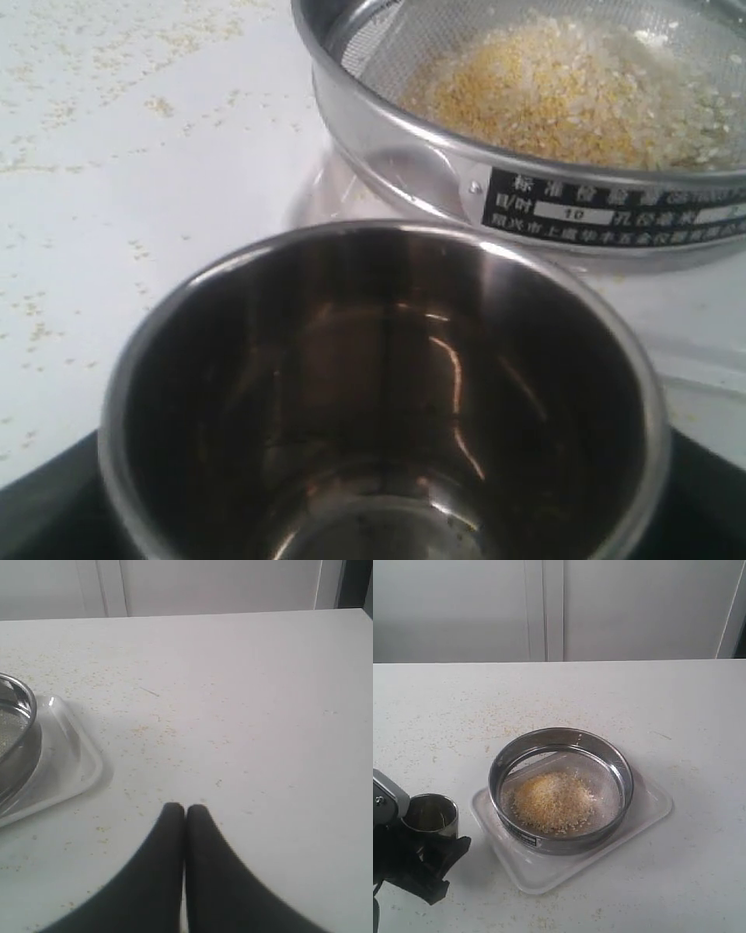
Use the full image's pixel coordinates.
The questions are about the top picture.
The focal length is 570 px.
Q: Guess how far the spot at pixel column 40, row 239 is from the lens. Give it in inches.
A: 8.4
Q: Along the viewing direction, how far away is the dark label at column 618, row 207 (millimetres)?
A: 152
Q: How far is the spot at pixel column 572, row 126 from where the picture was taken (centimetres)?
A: 19.5
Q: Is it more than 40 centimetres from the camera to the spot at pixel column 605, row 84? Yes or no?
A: No.
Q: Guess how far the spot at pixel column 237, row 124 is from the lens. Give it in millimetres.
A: 249
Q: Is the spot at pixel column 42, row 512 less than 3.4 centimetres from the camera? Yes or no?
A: No.
